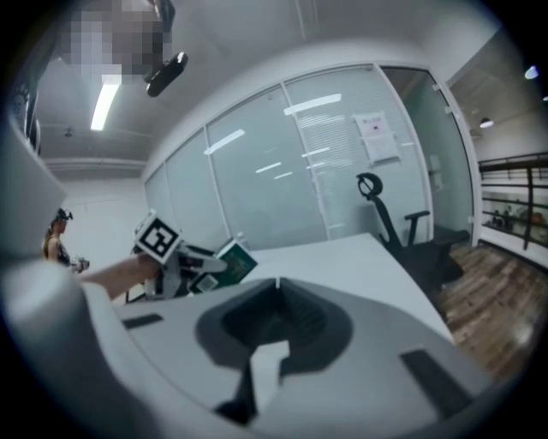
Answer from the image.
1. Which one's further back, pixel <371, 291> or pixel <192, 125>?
That would be pixel <192, 125>.
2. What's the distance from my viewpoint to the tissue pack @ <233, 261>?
About 0.9 feet from the camera.
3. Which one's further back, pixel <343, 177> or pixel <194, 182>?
Pixel <194, 182> is the farther one.
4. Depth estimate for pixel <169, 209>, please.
That's 6.0 feet.
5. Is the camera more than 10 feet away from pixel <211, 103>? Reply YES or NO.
NO
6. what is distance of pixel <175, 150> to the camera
About 5.3 feet.
